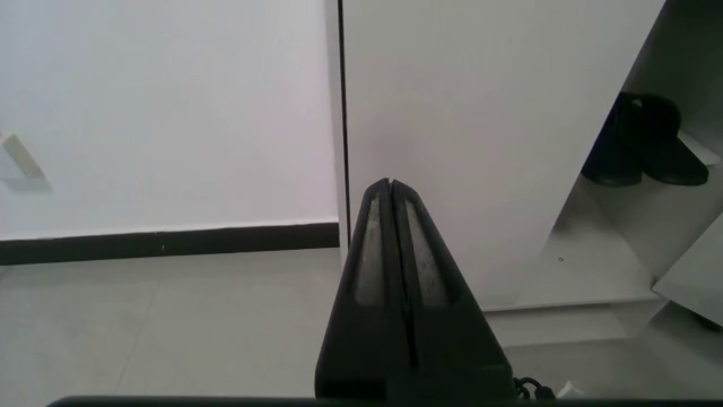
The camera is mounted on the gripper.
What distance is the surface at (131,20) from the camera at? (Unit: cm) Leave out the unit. 50.7
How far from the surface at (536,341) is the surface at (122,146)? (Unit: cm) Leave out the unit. 78.6
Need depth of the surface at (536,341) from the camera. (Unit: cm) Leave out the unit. 63.9
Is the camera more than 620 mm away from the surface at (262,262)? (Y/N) Y
